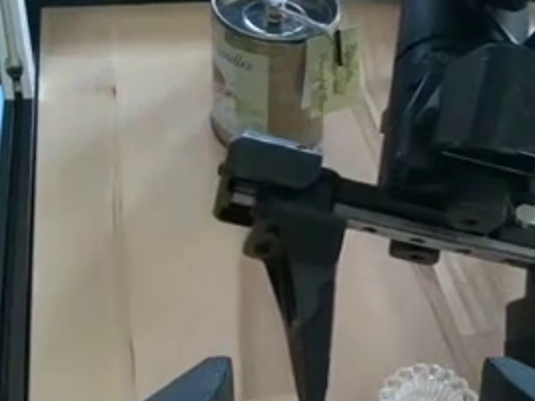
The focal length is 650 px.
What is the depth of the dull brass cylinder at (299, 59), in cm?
38.7
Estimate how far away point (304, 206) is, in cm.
22.7
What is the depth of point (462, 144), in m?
0.204
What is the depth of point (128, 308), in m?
0.353
